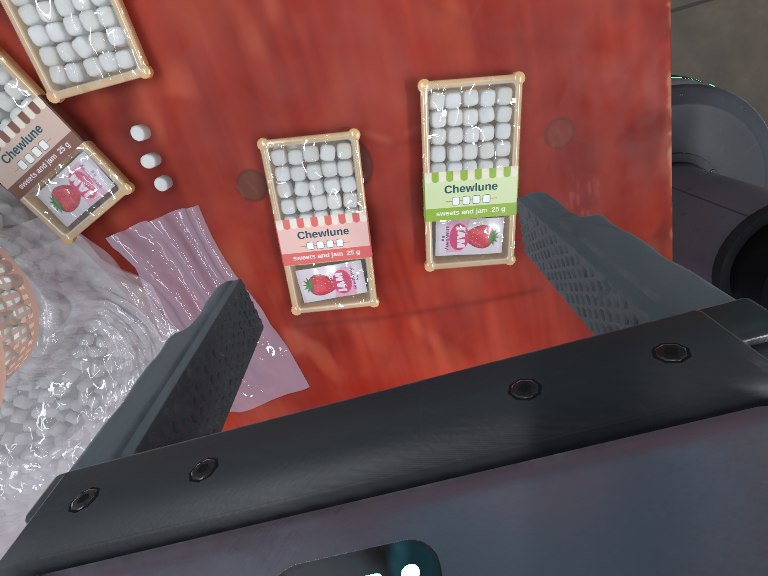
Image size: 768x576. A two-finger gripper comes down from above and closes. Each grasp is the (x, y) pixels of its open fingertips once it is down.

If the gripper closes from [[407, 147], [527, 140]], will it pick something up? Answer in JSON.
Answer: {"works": true}

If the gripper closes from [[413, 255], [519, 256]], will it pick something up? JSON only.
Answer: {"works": false, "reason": "off_balance"}

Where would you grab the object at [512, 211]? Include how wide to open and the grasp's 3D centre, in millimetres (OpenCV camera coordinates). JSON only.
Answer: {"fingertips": [[406, 181], [527, 171]], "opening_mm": 90, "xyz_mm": [62, -83, 345]}

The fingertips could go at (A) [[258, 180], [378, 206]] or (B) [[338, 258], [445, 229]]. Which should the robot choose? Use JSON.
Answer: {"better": "A", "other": "finger_hits_object"}

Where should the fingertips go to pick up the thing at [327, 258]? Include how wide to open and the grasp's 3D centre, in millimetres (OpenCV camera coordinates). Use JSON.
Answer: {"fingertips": [[266, 231], [382, 219]], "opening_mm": 90, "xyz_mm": [-46, -48, 357]}

